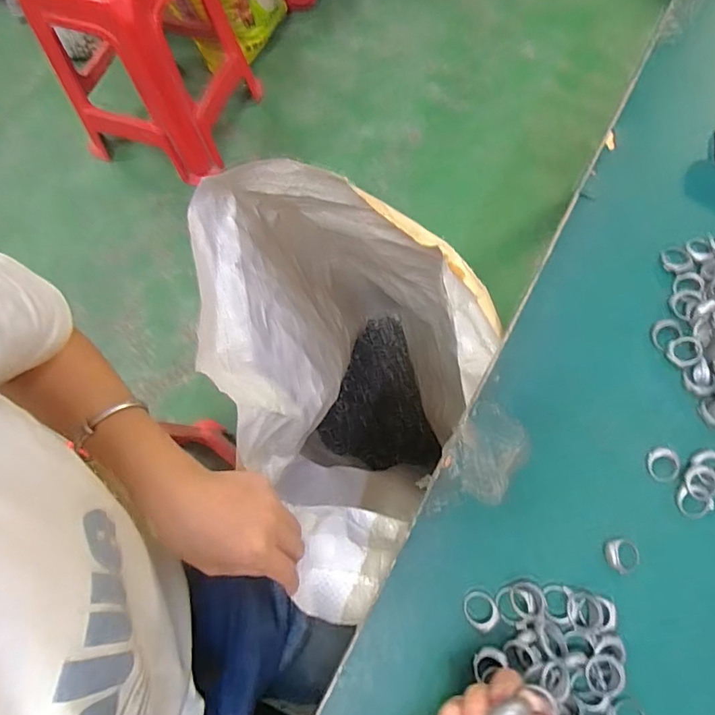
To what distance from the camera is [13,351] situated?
28.6 cm

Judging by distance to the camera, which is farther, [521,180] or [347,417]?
[521,180]

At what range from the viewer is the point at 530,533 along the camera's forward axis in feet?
1.161

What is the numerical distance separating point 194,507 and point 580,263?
1.194 ft

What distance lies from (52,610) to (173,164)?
1.271 meters

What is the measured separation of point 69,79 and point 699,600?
1.534 m

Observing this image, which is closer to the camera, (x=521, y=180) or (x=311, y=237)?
(x=311, y=237)

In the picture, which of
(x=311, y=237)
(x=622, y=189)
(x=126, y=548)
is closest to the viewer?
(x=126, y=548)

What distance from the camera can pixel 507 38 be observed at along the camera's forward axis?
147.0 cm

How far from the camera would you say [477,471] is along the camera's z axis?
0.367 meters

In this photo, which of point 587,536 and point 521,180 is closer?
point 587,536

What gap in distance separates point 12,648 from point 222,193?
41.8 cm

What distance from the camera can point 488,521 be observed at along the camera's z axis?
14.05 inches

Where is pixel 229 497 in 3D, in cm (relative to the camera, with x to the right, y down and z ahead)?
(-9.1, 9.7, 34.9)

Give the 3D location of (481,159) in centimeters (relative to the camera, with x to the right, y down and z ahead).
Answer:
(34.8, -56.3, 135.0)

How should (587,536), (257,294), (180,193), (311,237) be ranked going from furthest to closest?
(180,193) → (311,237) → (257,294) → (587,536)

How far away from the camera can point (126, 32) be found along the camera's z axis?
0.967 meters

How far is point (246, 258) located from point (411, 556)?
0.338 m

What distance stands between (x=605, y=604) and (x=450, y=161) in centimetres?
127.1

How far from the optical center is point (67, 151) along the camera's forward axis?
142.1 centimetres

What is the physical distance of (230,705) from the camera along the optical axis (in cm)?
43.3

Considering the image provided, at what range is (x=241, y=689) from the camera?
439 mm

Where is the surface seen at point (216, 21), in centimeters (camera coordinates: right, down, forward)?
(-35.0, -83.4, 114.1)
